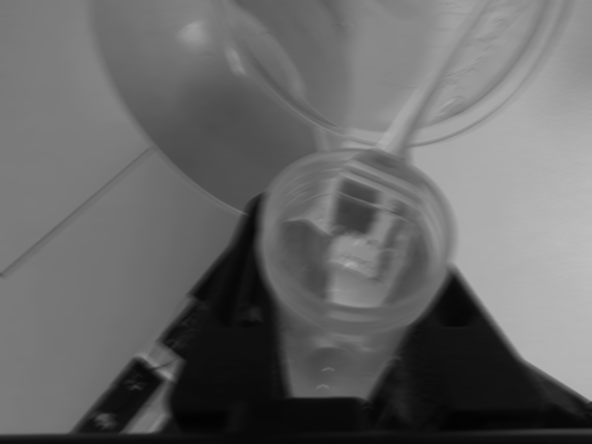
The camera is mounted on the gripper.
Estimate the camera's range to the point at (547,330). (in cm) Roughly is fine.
29 centimetres

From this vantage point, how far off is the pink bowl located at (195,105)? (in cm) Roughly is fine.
26 centimetres

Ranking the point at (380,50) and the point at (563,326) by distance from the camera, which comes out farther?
the point at (563,326)

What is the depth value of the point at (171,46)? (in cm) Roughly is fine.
24 centimetres

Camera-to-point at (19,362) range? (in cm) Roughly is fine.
40 centimetres

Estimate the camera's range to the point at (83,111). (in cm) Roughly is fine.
31 centimetres

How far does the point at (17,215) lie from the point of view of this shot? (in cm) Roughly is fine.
31 centimetres

